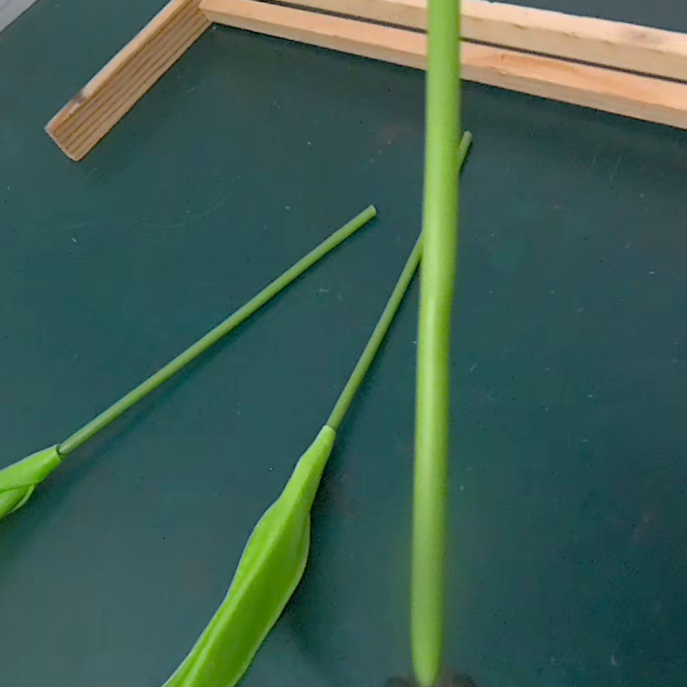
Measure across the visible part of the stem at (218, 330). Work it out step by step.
Physical span: about 18.3 cm
Edges: (58, 454), (375, 210)
Apparent span = sqrt((375 - 58)^2 + (454 - 210)^2) = 400 px
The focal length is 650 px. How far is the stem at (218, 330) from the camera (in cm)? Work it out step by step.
Depth = focal length * physical span / apparent span = 650 * 18.3 / 400 = 29.7 cm
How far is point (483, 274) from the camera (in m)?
0.294
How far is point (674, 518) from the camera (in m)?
0.221
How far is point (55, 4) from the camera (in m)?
0.554
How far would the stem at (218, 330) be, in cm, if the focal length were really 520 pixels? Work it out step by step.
Depth = focal length * physical span / apparent span = 520 * 18.3 / 400 = 23.8 cm
